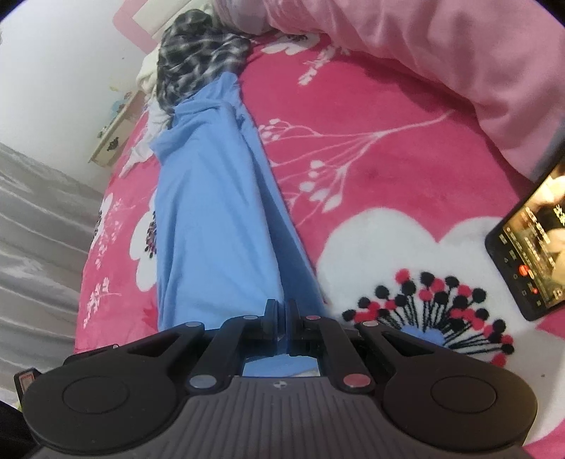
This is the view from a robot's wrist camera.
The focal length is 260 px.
Depth to the point at 187,39, please.
19.8 in
Distance from the point at 85,350 to the point at 484,328?
29.1 in
Could you estimate how far the point at 197,25 is from the camera?
19.4 in
What is the depth value of the point at 269,90?
14.7 in
